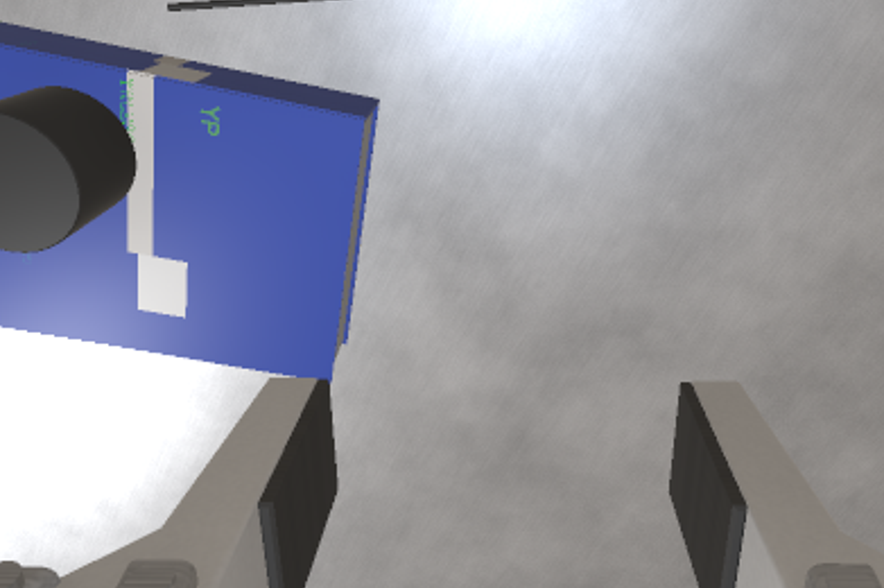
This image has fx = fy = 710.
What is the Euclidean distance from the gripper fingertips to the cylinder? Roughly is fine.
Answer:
Approx. 0.21 metres
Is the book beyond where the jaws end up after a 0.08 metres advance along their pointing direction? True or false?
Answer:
True
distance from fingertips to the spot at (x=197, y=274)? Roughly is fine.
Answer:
Approx. 0.23 metres
